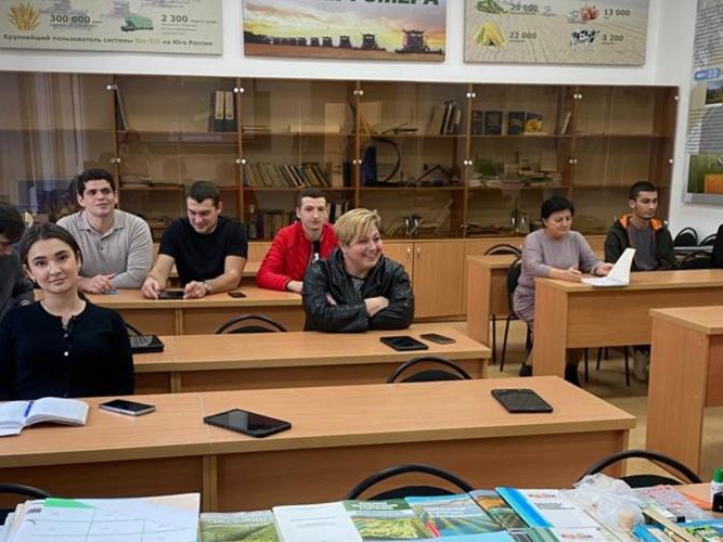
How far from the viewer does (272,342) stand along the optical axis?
3.19 meters

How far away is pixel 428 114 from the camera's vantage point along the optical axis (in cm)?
688

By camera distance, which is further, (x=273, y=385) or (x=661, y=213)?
(x=661, y=213)

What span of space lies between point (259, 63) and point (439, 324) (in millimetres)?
2987

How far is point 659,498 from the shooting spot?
174 centimetres

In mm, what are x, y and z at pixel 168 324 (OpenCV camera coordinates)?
(-1068, 297, 3895)

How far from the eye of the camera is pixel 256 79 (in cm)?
638

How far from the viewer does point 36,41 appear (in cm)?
596

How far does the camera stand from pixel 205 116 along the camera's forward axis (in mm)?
6357

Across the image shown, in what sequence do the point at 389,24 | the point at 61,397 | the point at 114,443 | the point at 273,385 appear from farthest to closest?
the point at 389,24 → the point at 273,385 → the point at 61,397 → the point at 114,443

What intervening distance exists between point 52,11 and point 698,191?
20.4ft

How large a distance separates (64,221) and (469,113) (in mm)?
4077

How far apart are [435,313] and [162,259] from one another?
330 centimetres

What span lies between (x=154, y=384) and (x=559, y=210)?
123 inches

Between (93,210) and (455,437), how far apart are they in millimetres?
2737

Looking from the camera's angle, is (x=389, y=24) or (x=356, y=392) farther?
(x=389, y=24)

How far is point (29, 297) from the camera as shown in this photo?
3.38 metres

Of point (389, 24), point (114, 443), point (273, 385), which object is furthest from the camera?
point (389, 24)

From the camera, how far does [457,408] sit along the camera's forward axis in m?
2.35

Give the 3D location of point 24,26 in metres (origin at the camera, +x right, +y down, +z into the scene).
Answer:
(-2.83, -2.05, 5.90)

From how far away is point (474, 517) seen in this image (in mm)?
1548

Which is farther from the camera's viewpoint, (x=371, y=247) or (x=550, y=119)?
(x=550, y=119)

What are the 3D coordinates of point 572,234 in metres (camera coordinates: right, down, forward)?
(1.51, -0.26, 5.06)
